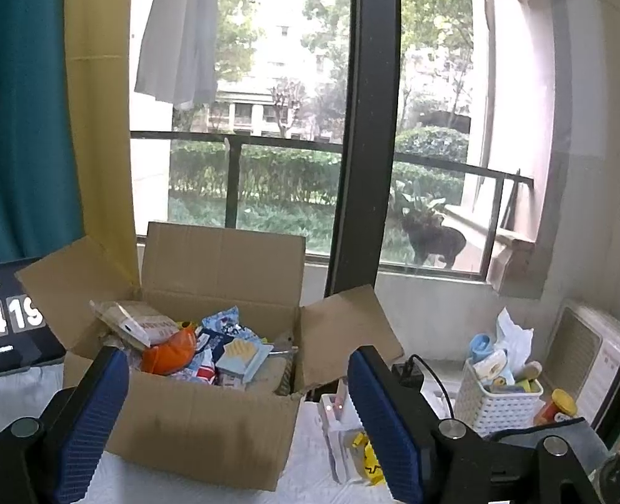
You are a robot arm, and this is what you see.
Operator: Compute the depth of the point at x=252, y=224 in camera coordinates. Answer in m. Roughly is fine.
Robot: 2.0 m
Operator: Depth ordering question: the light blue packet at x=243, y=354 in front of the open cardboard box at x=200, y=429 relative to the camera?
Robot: nope
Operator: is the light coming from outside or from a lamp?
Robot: mostly daylight from outside
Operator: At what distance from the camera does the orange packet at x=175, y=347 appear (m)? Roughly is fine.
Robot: 0.4 m
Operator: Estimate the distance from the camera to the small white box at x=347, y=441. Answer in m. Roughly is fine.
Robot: 0.5 m
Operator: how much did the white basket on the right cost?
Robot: the photo doesn't show what the basket cost, so i can't tell.
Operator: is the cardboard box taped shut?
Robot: no, its flaps are open
